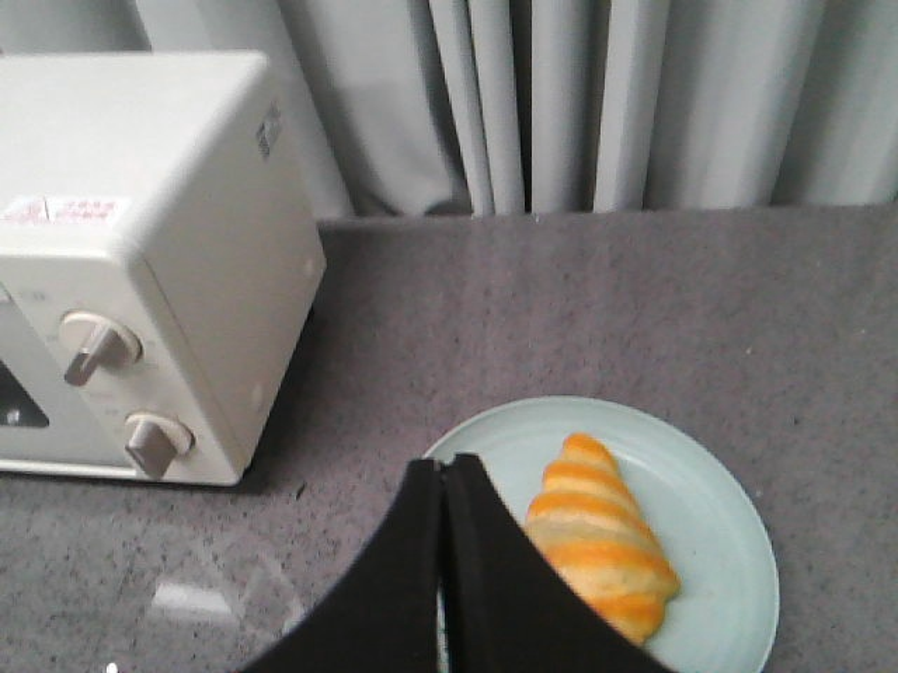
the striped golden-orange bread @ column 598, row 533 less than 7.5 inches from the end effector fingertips no
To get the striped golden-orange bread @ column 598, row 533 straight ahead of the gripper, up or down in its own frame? down
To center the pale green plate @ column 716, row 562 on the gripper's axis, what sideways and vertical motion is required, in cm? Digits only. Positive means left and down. (-14.4, 18.2)
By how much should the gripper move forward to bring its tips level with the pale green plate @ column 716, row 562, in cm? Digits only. 20.4
